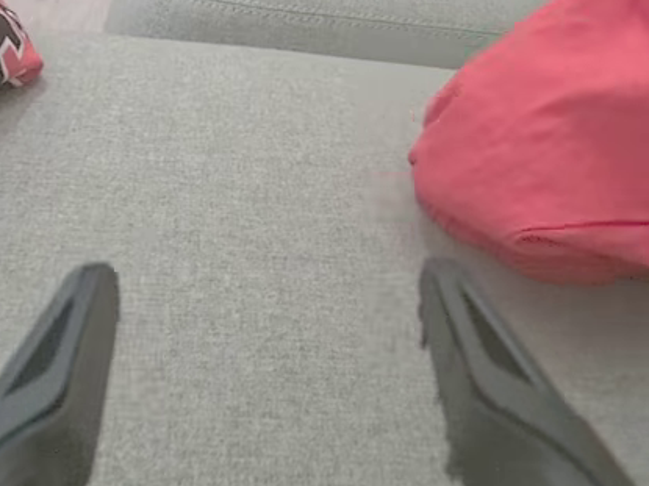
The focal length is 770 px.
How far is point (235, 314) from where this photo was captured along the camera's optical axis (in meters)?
0.242

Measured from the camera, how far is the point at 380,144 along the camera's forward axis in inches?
13.46

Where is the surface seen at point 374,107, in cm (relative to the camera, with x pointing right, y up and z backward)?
(2.4, 6.8, -37.9)

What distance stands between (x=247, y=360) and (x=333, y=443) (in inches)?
1.42

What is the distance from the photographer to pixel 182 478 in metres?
0.196

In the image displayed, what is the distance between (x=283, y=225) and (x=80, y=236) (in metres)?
0.073

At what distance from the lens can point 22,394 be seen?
8.0 cm

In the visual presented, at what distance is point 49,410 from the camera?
7.8 cm

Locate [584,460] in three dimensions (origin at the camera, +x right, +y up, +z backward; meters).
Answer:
(0.024, -0.020, -0.073)

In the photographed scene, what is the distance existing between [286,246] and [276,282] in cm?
2.0

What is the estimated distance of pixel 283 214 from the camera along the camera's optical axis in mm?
285

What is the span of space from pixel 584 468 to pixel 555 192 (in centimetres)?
18.1

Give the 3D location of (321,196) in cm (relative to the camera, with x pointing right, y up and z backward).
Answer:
(-0.2, 1.9, -29.9)

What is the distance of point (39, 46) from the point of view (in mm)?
380

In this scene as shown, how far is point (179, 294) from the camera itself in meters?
0.244

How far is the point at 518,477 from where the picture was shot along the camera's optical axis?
7.8cm
